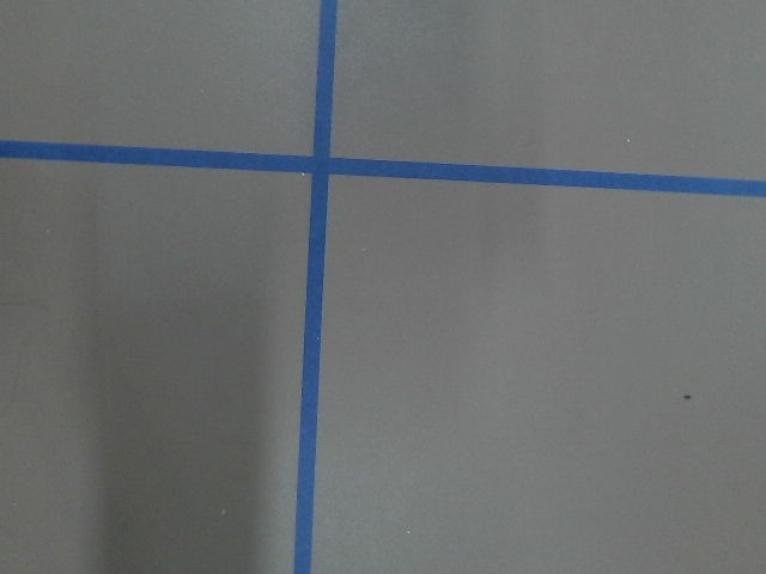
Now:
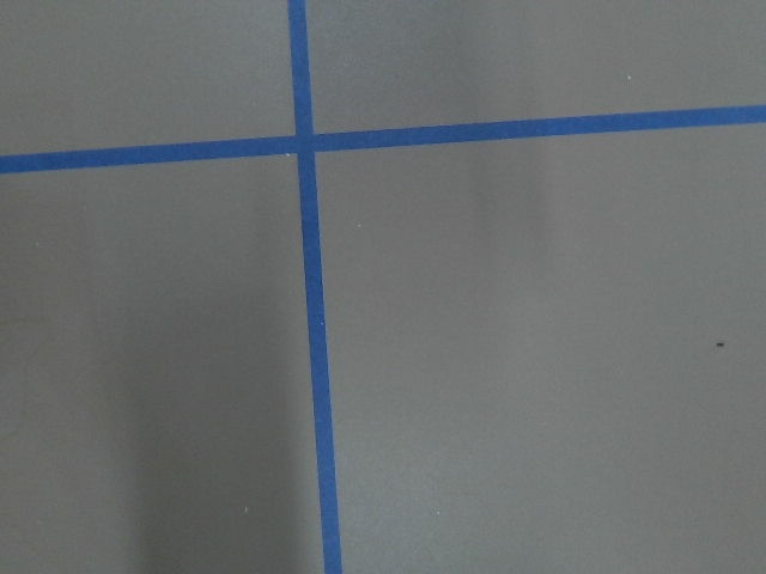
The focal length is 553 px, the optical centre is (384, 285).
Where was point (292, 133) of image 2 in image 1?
[310, 154]
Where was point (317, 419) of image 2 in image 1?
[303, 429]
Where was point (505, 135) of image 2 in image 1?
[509, 180]
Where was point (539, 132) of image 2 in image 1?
[541, 180]
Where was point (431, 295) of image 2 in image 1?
[424, 322]
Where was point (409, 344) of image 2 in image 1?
[399, 367]
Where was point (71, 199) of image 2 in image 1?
[86, 191]
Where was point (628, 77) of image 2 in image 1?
[628, 139]
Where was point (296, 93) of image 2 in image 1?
[317, 117]
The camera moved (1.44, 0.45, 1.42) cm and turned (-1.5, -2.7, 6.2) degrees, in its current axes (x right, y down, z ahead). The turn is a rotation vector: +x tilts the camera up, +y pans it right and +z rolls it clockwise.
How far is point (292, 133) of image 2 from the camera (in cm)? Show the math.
In image 1: (310, 154)
Lens distortion: small
Corrected for the turn = (310, 154) rotated by (1.5, 2.7, -6.2) degrees = (321, 147)
Disparity in x = 321 - 292 = 29 px
Pixels from centre = 321 - 384 = -63 px
Depth = (focal length * move right - pixels from centre * move ahead) / disparity = (553 * 1.44 - (-63) * 1.42) / 29 = (796.32 - (-89.46)) / 29 = 885.78 / 29 = 30.5 cm
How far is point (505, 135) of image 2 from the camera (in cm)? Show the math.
In image 1: (509, 180)
Lens distortion: small
Corrected for the turn = (509, 180) rotated by (1.5, 2.7, -6.2) degrees = (524, 149)
Disparity in x = 524 - 505 = 19 px
Pixels from centre = 524 - 384 = 140 px
Depth = (focal length * move right - pixels from centre * move ahead) / disparity = (553 * 1.44 - 140 * 1.42) / 19 = (796.32 - 198.8) / 19 = 597.52 / 19 = 31.4 cm
